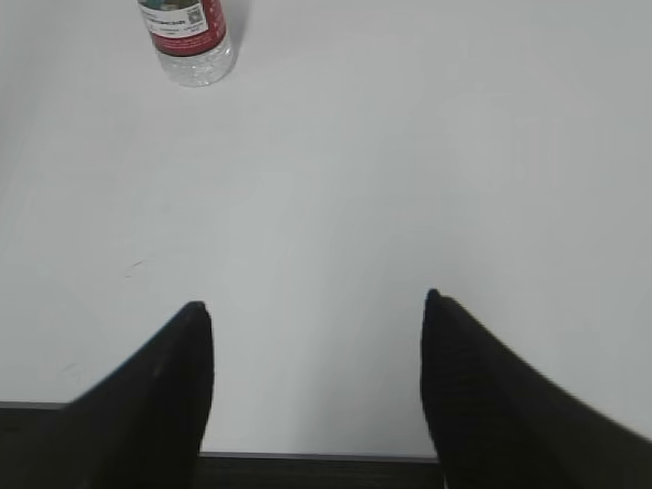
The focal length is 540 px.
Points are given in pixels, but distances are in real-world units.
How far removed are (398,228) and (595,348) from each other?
5.52 inches

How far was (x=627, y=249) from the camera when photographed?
36.0 cm

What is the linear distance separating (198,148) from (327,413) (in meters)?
0.227

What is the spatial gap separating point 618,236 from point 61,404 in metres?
0.369

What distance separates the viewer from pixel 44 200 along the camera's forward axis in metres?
0.402

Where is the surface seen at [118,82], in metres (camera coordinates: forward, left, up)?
(0.464, 0.180, 0.141)

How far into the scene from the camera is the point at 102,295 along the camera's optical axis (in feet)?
1.179

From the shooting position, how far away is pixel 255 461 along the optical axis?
0.311 meters

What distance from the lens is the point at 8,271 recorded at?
37.2cm

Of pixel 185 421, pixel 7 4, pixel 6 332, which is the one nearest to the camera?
pixel 185 421

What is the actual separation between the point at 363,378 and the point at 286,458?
62 millimetres

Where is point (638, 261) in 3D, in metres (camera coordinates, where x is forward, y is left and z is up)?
(0.355, -0.203, -0.011)

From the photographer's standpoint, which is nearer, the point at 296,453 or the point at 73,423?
the point at 73,423

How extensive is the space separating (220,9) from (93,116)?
13.8 cm

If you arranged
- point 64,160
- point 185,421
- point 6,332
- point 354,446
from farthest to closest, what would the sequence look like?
point 64,160, point 6,332, point 354,446, point 185,421

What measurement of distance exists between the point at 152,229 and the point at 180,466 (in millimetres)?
307

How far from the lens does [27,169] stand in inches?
16.46

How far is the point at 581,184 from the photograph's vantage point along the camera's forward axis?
1.271ft

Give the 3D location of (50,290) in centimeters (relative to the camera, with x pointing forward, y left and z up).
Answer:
(36.3, 18.4, -3.0)

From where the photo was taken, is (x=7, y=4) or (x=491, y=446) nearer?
(x=491, y=446)

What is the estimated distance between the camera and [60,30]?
505mm

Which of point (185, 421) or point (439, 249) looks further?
point (439, 249)

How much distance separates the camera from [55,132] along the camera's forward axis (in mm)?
437
